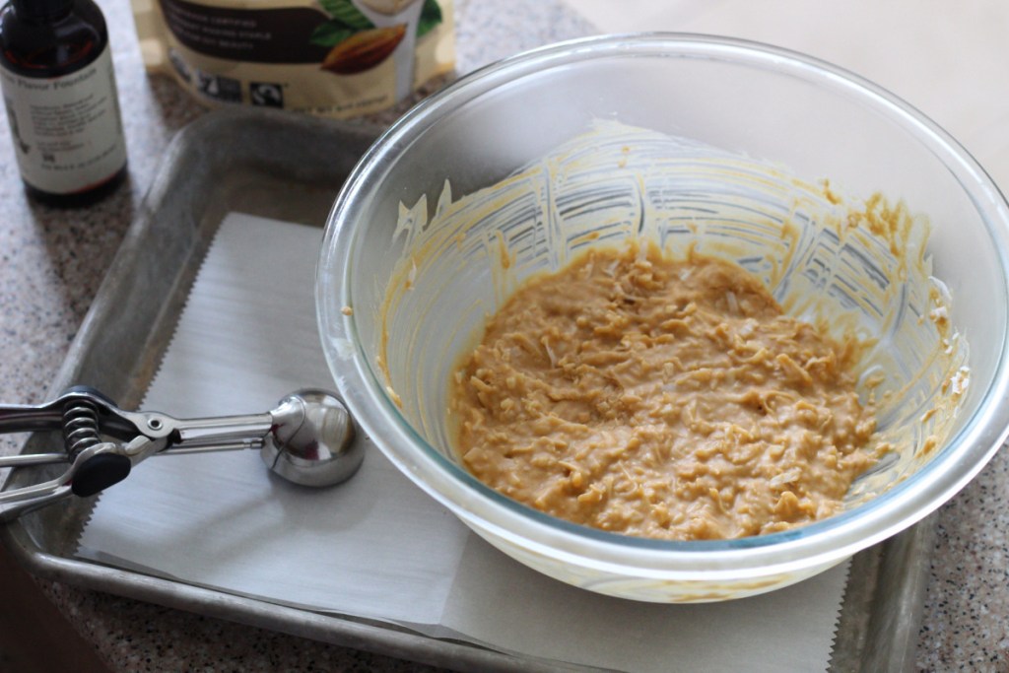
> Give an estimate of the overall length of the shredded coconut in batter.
About 0.150 meters
